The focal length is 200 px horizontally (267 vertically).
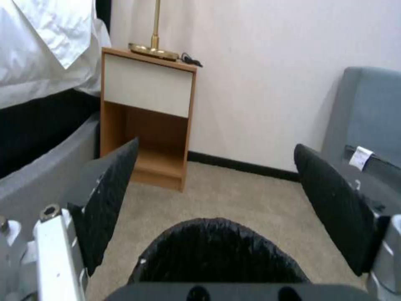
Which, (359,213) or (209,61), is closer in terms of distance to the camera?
(359,213)

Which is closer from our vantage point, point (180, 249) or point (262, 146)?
point (180, 249)

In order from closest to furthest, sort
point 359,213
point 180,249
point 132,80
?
point 359,213
point 180,249
point 132,80

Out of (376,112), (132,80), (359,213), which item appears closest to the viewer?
(359,213)

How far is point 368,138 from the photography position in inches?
43.60

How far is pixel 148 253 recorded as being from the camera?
0.281 metres

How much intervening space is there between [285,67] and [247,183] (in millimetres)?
552

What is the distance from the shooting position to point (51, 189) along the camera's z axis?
619 mm

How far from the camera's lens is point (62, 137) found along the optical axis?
74.0cm

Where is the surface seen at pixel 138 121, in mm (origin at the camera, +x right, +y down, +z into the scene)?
(-379, -127, 1232)

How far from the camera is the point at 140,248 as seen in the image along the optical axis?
67.5 cm

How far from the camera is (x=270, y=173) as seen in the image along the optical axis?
1.333 m

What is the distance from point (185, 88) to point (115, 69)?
0.993ft

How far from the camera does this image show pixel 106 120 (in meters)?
0.933

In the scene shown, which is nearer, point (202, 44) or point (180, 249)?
point (180, 249)

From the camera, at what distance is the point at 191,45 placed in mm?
1170

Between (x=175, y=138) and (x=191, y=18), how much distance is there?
0.519 metres

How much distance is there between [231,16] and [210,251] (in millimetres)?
1037

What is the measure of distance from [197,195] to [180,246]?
0.653 meters

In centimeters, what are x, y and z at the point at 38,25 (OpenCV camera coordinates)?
(-40.5, -23.1, 50.6)

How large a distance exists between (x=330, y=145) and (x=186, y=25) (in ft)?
3.261

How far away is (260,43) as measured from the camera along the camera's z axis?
116.8 cm

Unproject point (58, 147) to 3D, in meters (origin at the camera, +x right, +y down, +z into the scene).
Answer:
(-0.484, -0.006, 0.688)
